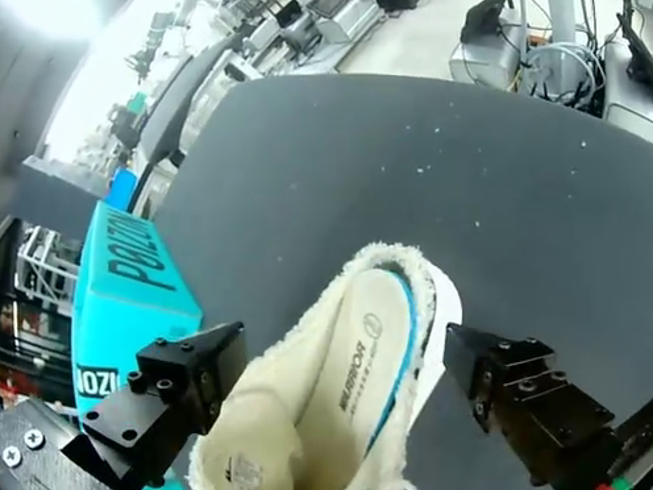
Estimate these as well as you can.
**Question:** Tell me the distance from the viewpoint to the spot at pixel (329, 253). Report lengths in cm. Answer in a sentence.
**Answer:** The distance from the camera to the spot at pixel (329, 253) is 23.8 cm.

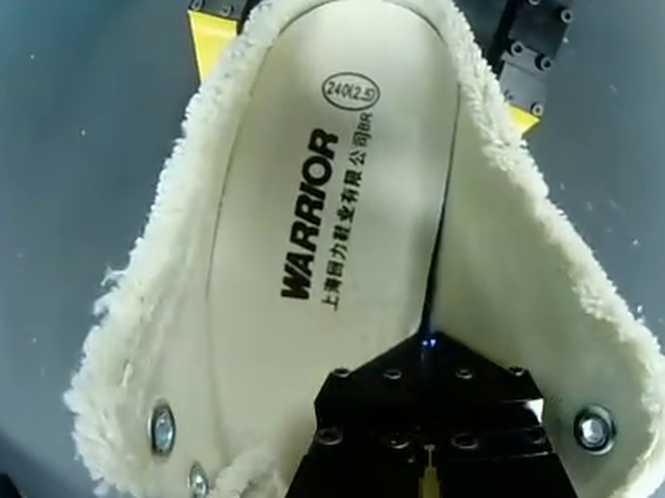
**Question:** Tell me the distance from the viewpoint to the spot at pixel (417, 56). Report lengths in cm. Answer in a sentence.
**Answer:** The distance from the camera to the spot at pixel (417, 56) is 9.6 cm.

